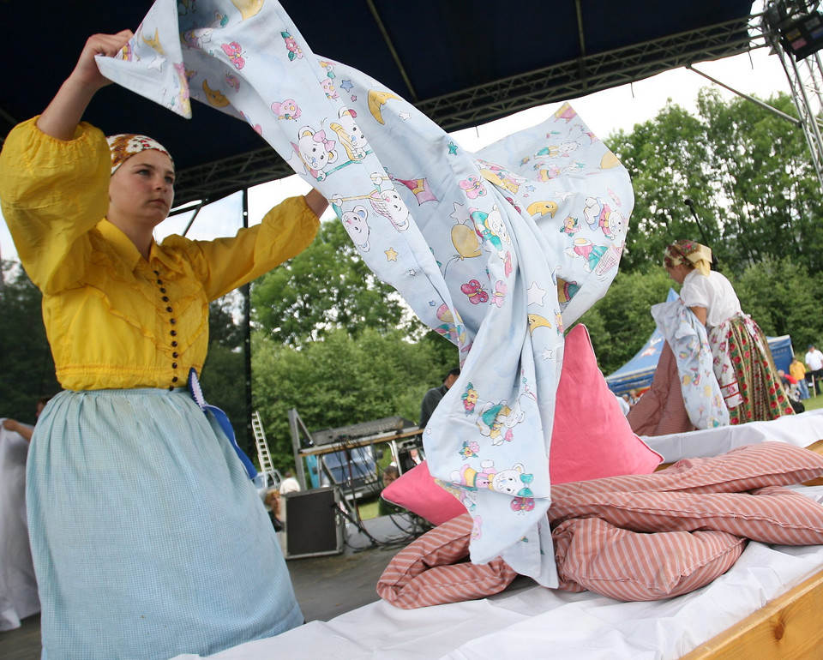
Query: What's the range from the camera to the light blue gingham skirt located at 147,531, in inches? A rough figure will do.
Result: 65 in.
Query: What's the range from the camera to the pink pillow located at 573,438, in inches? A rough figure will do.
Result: 78 in.
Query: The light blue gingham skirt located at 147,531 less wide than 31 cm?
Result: No.
